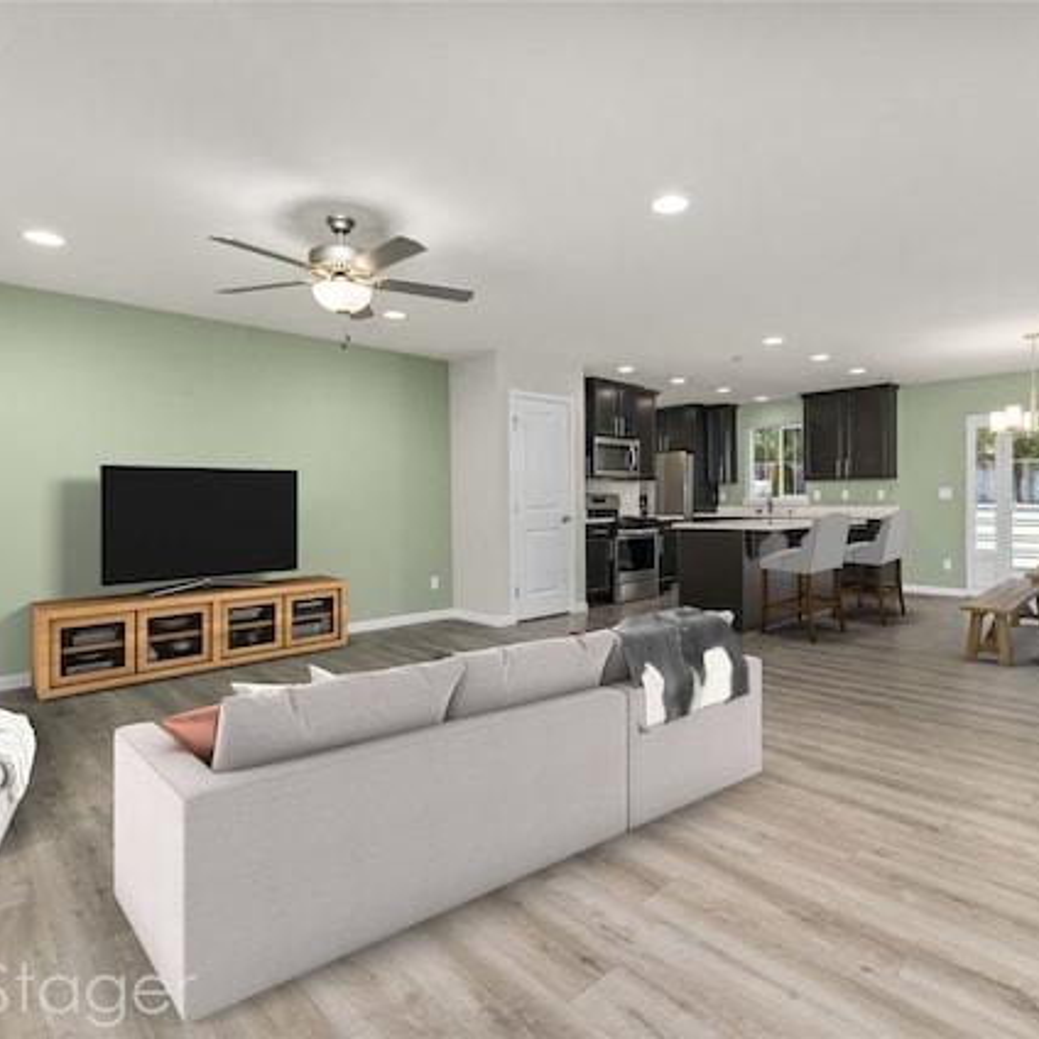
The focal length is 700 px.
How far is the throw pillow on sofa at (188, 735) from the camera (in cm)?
184.3
